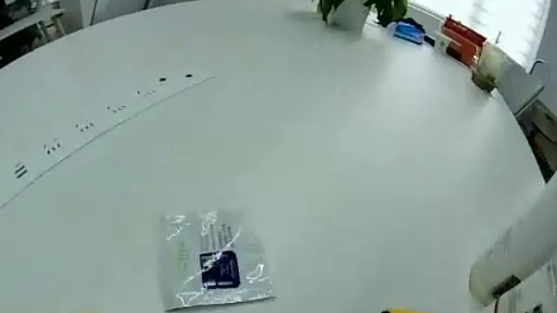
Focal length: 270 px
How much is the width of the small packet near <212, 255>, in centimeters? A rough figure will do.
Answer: Just about 6 cm.
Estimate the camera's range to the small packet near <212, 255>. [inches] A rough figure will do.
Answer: The small packet near <212, 255> sits about 6 in away.
